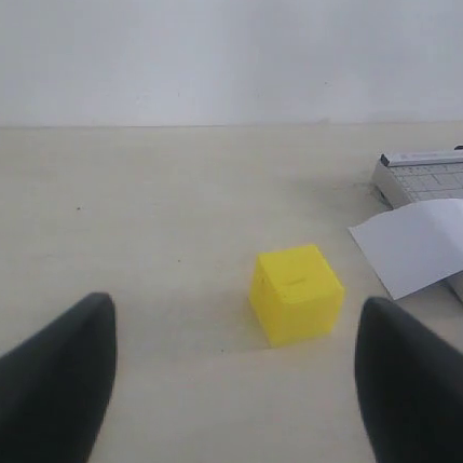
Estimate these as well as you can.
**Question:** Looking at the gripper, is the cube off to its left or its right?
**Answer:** Right.

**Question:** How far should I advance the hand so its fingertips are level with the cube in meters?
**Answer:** 0.286m.

